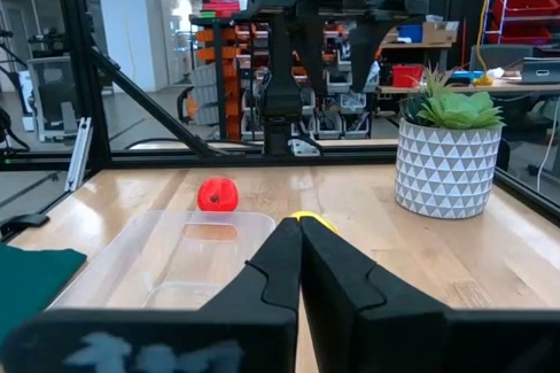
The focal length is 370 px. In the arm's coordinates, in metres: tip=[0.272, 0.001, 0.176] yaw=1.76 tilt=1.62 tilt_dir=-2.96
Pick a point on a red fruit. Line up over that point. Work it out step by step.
Red fruit: at (217, 191)
Spot straight below the gripper: below the picture
Offset right in the picture ≈ -0.076 m
Offset up in the picture ≈ 0.393 m
Picture right, in the arm's axes = (cos(yaw), sin(yaw)) = (cos(1.76), sin(1.76)) = (-0.188, 0.982)
Picture up, in the arm's axes = (-sin(yaw), cos(yaw)) = (-0.982, -0.188)
Move = offset right × picture right + offset up × picture up = -0.076 × (-0.188, 0.982) + 0.393 × (-0.982, -0.188) = (-0.372, -0.149) m
Target = tip + move = (0.272, 0.001) + (-0.372, -0.149) = (-0.100, -0.148) m
Distance to move = √((-0.372)² + (-0.149)²) = 0.401 m
Lined up before moving (within 0.02 m)? 0.401 ≥ 0.02, so no
